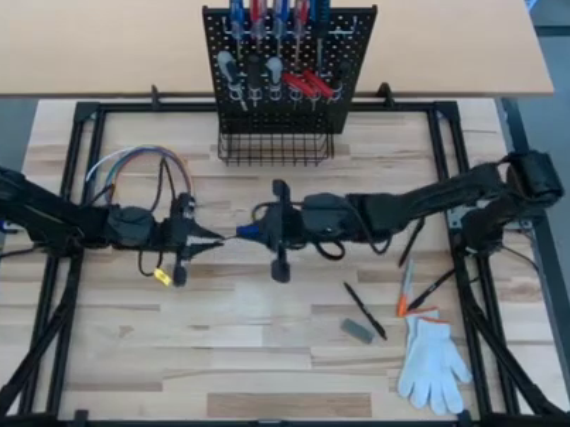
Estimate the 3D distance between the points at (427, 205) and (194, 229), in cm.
43.7
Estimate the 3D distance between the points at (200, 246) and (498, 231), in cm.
58.2
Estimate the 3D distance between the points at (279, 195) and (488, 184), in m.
0.338
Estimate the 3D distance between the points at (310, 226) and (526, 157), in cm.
35.1
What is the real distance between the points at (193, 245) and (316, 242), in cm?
24.7
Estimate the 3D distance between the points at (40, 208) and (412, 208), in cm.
60.8
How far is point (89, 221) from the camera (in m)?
0.825
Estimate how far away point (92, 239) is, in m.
0.827
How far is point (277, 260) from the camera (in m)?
0.766
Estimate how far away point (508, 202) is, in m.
0.678
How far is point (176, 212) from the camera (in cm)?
83.8
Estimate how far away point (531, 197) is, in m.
0.670
